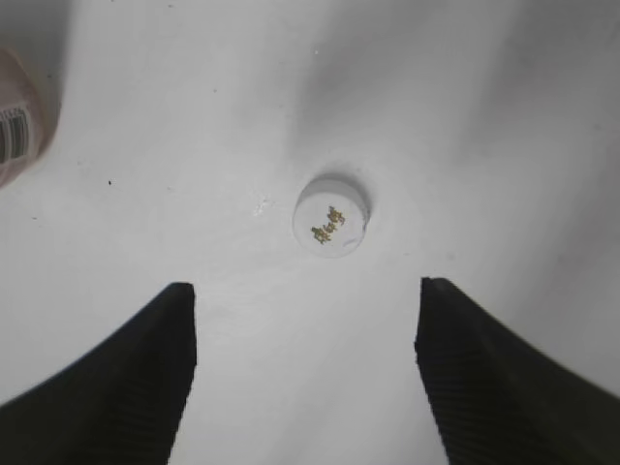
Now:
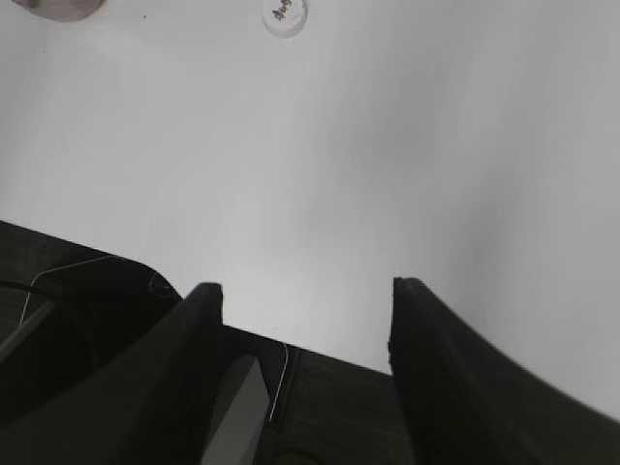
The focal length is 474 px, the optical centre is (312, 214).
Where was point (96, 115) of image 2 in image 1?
[45, 309]
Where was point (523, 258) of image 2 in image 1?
out of view
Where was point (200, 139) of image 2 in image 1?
hidden
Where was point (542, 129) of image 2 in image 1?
out of view
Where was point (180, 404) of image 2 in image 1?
on the gripper
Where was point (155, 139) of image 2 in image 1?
hidden
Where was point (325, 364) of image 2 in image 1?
hidden
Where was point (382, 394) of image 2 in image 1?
hidden
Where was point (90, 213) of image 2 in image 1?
hidden
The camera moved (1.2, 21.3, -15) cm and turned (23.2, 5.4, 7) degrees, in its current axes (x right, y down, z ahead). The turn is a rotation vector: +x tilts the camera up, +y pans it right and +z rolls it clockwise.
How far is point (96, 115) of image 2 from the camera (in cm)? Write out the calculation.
Match in image 1: (45, 309)
Lens distortion: small
Corrected for the turn = (45, 309) rotated by (-23.2, -5.4, -7) degrees = (-54, 605)
Disparity in y = 605 - 115 = 490 px
Pixels from centre = 605 - 214 = 391 px
Depth = (focal length · move down - pixels from centre · move ahead) / disparity = (474 · 21.3 - 391 · (-15)) / 490 = (10096.2 - (-5865)) / 490 = 15961.2 / 490 = 32.6 cm
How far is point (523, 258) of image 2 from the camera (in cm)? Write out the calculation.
Match in image 1: out of view, so can't triangulate
Depth ≈ 32.3 cm
